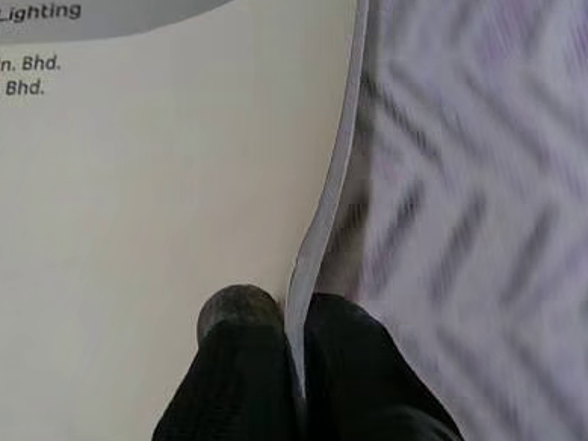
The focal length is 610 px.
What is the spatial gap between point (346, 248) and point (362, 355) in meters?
0.06

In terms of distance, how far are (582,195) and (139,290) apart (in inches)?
3.98

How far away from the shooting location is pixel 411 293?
5.37 inches

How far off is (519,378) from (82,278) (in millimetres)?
94

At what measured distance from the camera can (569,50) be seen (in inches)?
6.19

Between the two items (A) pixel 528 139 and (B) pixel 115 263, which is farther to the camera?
(A) pixel 528 139

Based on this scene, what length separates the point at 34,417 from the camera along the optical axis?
0.11 meters

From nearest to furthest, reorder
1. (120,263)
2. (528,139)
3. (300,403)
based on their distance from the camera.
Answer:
(300,403), (120,263), (528,139)

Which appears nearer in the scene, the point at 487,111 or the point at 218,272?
the point at 218,272

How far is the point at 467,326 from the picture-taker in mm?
135

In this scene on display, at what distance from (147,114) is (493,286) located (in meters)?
0.09

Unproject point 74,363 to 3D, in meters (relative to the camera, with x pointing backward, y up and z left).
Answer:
(-0.117, -0.028, 0.043)

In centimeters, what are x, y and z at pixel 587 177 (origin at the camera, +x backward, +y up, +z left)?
(-14.7, 0.9, -6.7)

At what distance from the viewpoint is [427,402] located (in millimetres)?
69

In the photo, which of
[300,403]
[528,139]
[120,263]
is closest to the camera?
[300,403]

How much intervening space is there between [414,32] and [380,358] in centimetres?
10.4

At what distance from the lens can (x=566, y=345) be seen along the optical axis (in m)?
0.14

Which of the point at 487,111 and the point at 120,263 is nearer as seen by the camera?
the point at 120,263

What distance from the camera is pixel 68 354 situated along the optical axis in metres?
0.12

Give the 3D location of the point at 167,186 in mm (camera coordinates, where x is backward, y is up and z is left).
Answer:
(-128, 7, 27)

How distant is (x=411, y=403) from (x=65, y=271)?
0.08 m

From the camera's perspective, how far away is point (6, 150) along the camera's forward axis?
0.13 meters

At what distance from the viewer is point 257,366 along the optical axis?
0.233ft
